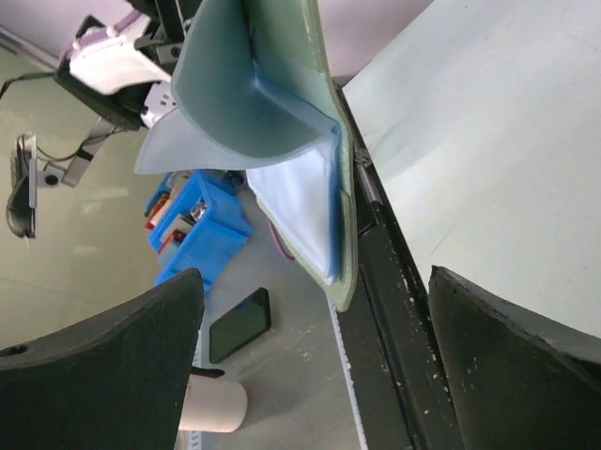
Question: Nearer to camera: the spot at pixel (x=219, y=317), or the spot at pixel (x=305, y=295)?
Answer: the spot at pixel (x=305, y=295)

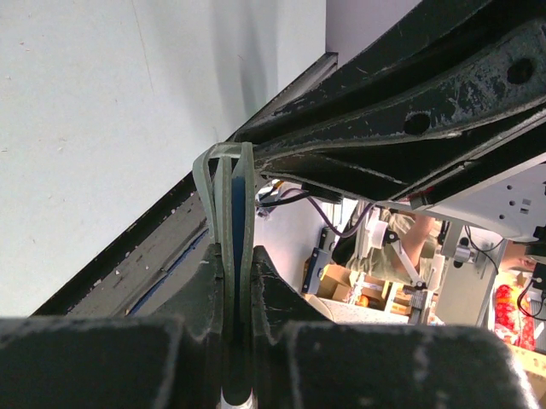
Question: Nearer to camera: the spot at pixel (x=369, y=267), or the spot at pixel (x=165, y=148)?
Answer: the spot at pixel (x=165, y=148)

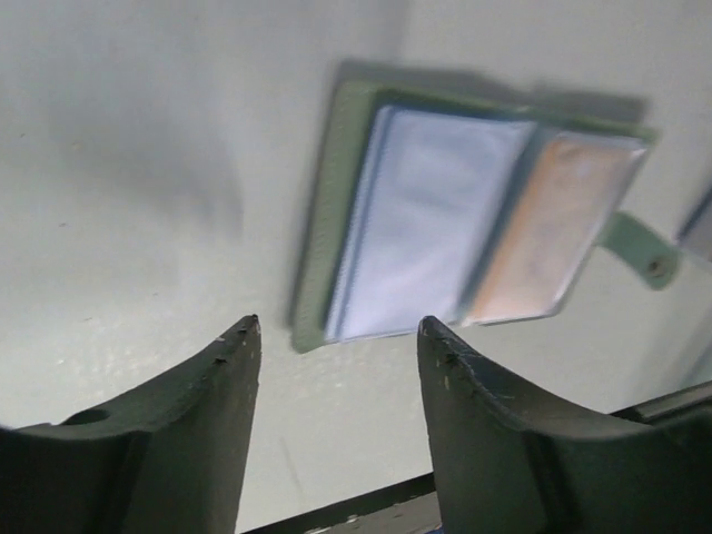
Question: Nearer to camera: the spot at pixel (x=644, y=296), or the spot at pixel (x=491, y=506)?
Answer: the spot at pixel (x=491, y=506)

